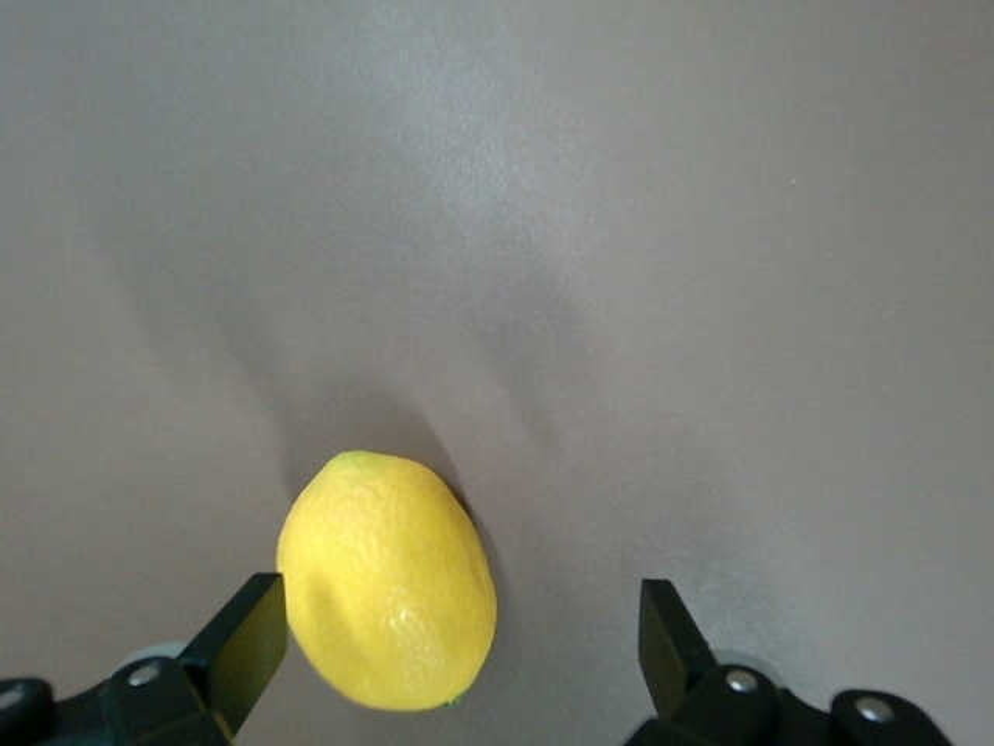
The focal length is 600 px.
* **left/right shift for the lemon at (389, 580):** 22 mm left
